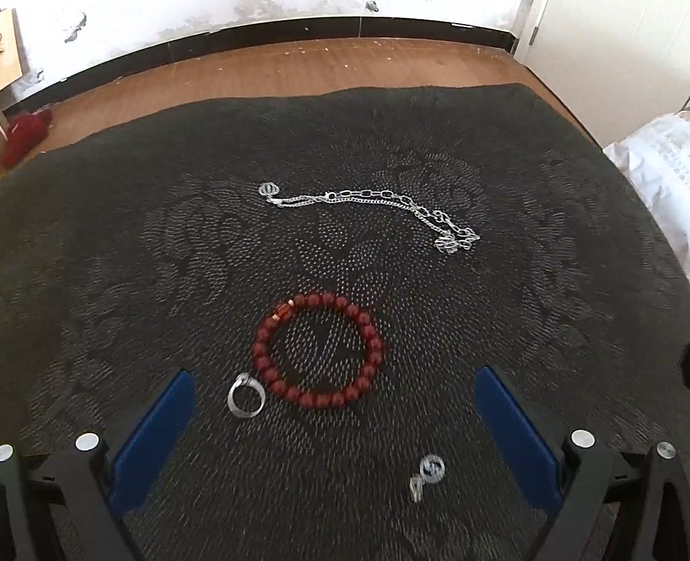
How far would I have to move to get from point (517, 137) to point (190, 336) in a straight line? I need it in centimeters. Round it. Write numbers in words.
thirty-two centimetres
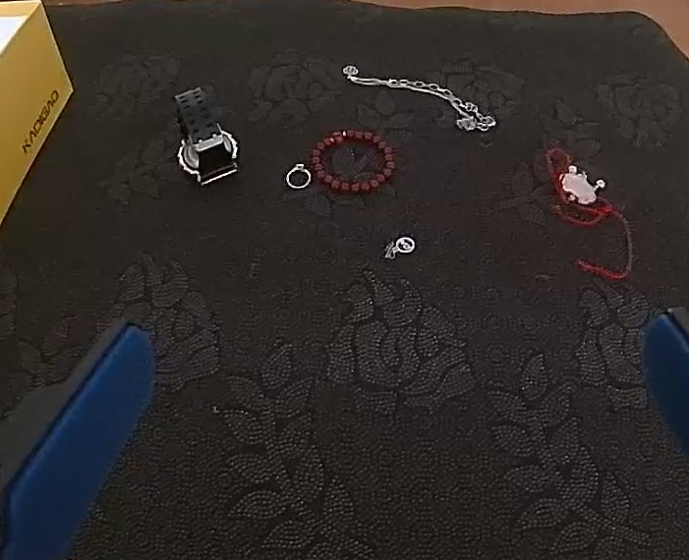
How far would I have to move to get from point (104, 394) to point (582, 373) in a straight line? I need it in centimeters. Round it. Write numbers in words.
thirty-four centimetres
